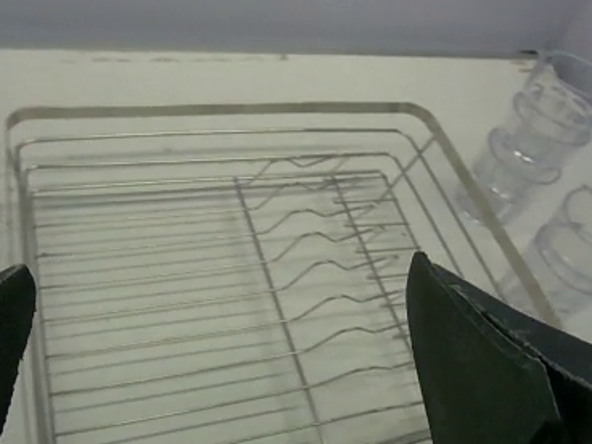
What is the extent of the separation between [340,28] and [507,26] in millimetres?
284

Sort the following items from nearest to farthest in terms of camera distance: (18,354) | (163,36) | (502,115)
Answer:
(18,354), (163,36), (502,115)

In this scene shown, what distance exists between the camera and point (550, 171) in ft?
2.144

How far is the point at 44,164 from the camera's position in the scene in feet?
1.909

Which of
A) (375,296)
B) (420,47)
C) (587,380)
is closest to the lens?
(587,380)

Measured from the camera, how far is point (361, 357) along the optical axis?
56.3 centimetres

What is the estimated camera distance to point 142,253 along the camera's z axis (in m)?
0.558

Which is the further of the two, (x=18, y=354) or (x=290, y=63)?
(x=290, y=63)

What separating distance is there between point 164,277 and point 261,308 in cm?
9.0

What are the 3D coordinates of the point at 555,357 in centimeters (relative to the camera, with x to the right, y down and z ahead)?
(3.5, 1.8, 8.6)

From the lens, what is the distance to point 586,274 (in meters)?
0.568

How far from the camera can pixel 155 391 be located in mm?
485

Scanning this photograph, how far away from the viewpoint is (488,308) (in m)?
0.110

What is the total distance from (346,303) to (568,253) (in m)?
0.202

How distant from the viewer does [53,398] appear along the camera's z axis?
45.7 centimetres

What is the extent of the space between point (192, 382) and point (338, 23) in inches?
21.52

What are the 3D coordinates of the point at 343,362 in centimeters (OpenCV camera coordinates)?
(4.0, 12.2, 55.4)

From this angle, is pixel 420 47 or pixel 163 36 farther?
pixel 420 47

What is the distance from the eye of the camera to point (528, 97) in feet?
2.077

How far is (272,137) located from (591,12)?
1.960 feet

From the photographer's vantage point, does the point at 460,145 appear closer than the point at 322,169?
No

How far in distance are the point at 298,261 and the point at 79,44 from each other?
1.272 feet

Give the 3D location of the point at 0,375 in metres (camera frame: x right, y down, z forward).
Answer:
(-0.059, 0.031, 0.122)
